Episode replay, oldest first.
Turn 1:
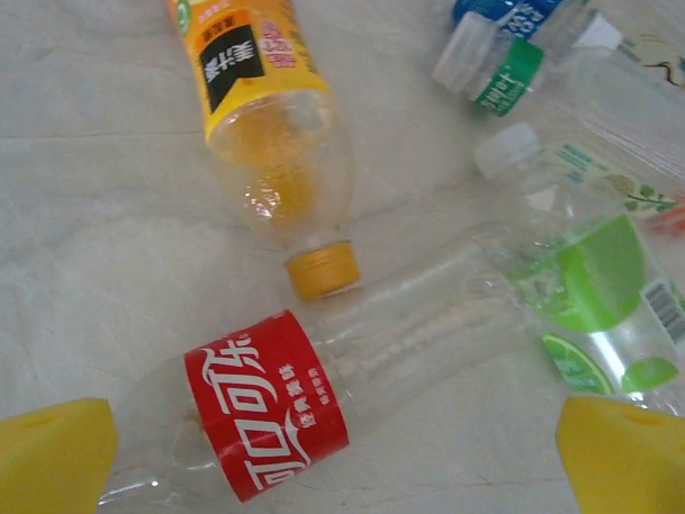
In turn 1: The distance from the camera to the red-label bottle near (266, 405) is 15.2 centimeters.
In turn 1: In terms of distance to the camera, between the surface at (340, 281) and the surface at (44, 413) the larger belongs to the surface at (340, 281).
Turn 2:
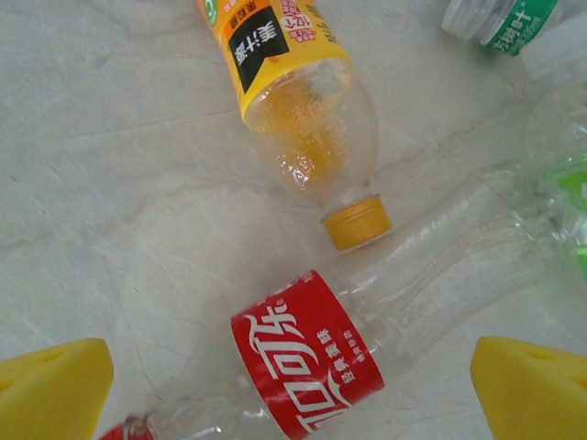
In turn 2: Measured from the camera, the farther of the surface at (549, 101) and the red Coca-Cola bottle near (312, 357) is the surface at (549, 101).
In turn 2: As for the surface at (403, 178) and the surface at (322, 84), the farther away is the surface at (403, 178).
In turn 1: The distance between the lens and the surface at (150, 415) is 19.9 centimeters.
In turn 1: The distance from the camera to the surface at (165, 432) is 19.9 centimeters.
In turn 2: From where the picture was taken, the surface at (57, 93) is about 21.9 centimeters away.
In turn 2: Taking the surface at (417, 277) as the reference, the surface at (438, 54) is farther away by 6.1 centimeters.
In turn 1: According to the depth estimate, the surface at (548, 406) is 24.1 centimeters from the camera.
